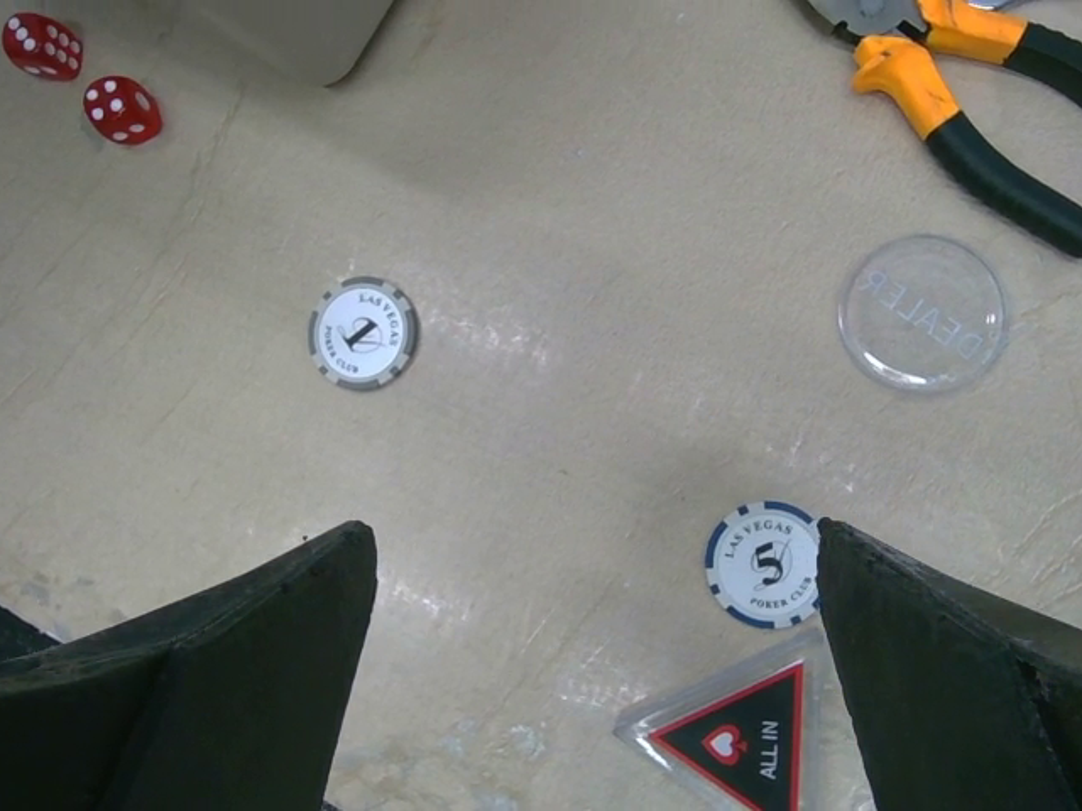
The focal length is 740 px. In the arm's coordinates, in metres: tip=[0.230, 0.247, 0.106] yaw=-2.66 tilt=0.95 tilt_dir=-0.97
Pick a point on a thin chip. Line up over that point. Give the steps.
Thin chip: pixel (763, 565)
Spot straight below the gripper: (645, 531)
Gap right in the picture ~ 0.038 m
Gap up in the picture ~ -0.011 m
Picture right, in the arm's axes = (cos(yaw), sin(yaw)) = (cos(-2.66), sin(-2.66)) = (-0.886, -0.463)
Picture up, in the arm's axes = (-sin(yaw), cos(yaw)) = (0.463, -0.886)
Move = gap right * picture right + gap up * picture up = 0.038 * (-0.886, -0.463) + (-0.011) * (0.463, -0.886) = (-0.039, -0.008) m
Target = tip + move = (0.230, 0.247) + (-0.039, -0.008) = (0.191, 0.239) m
Length of the move = sqrt((-0.039)**2 + (-0.008)**2) = 0.040 m
Lined up already (within 0.02 m)? 0.040 >= 0.02, so no
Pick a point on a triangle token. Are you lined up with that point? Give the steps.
Triangle token: pixel (736, 744)
Spot straight below the gripper: (645, 531)
Gap right in the picture ~ 0.028 m
Gap up in the picture ~ -0.064 m
Picture right, in the arm's axes = (cos(yaw), sin(yaw)) = (cos(-2.66), sin(-2.66)) = (-0.886, -0.463)
Picture up, in the arm's axes = (-sin(yaw), cos(yaw)) = (0.463, -0.886)
Move = gap right * picture right + gap up * picture up = 0.028 * (-0.886, -0.463) + (-0.064) * (0.463, -0.886) = (-0.054, 0.044) m
Target = tip + move = (0.230, 0.247) + (-0.054, 0.044) = (0.176, 0.291) m
Length of the move = sqrt((-0.054)**2 + 0.044**2) = 0.070 m
Lined up (within 0.02 m)? 0.070 >= 0.02, so no
